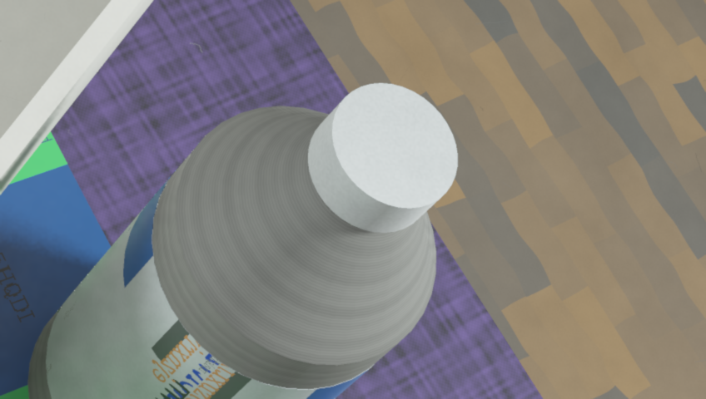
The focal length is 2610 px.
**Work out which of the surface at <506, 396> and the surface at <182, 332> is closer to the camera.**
The surface at <182, 332> is closest.

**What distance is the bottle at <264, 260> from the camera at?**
57.7 centimeters.

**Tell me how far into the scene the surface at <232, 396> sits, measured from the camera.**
Roughly 60.7 centimeters from the viewpoint.

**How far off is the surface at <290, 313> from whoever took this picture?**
Roughly 58.1 centimeters from the viewpoint.

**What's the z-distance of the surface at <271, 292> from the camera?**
That's 57.9 centimeters.

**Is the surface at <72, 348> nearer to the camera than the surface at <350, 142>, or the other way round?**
The surface at <350, 142>, I think.

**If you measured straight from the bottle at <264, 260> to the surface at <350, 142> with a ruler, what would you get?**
They're about 3.6 centimeters apart.

